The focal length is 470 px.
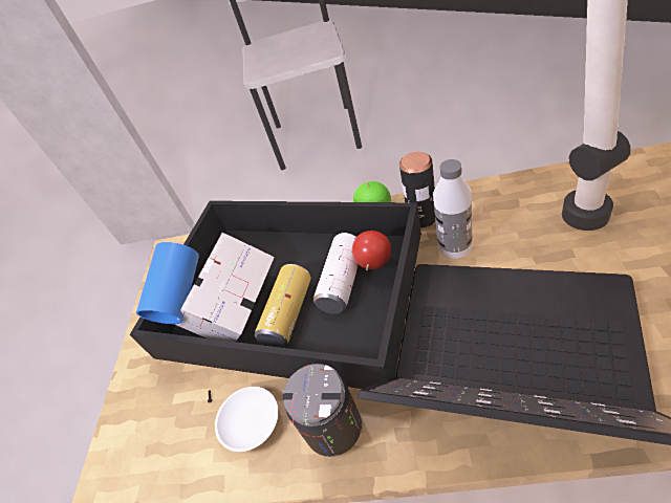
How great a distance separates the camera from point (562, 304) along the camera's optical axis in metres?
0.66

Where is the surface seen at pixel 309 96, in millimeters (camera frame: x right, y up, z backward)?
(-146, 881, -2677)

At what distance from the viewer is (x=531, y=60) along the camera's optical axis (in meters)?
2.42

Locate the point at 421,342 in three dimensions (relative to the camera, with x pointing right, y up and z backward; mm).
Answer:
(124, -130, -672)

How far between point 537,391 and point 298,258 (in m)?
0.44

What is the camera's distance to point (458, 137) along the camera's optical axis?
6.985ft

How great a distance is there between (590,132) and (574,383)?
0.34 meters

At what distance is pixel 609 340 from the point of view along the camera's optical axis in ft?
2.02

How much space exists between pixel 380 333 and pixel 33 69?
5.017 ft

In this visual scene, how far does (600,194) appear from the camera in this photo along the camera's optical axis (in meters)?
0.71

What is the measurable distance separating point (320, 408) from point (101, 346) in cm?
152.5

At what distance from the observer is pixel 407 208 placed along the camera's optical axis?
0.78m

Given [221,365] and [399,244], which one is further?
[399,244]

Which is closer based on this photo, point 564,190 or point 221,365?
point 221,365

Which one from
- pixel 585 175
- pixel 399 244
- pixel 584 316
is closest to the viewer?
pixel 584 316

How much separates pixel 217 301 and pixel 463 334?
0.37 m

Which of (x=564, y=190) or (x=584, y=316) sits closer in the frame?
(x=584, y=316)

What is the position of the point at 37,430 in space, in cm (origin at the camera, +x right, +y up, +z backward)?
(-100.9, -60.4, -158.9)

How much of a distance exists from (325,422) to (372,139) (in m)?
1.89

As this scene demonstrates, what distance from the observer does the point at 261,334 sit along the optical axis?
70.1 cm

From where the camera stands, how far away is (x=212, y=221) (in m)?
0.90

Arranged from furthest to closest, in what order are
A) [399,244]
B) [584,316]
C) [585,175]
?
[399,244]
[585,175]
[584,316]

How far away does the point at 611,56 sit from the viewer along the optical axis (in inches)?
22.57
